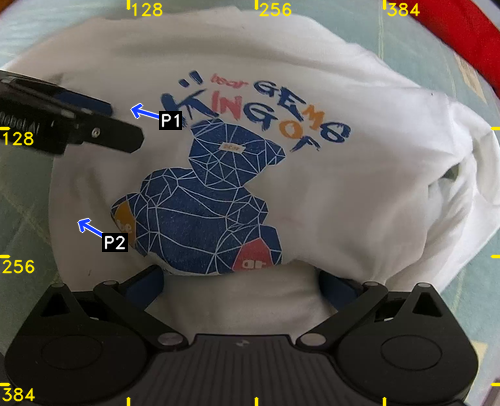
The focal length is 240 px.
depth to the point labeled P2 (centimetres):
14
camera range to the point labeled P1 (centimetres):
17
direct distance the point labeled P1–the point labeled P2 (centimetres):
10
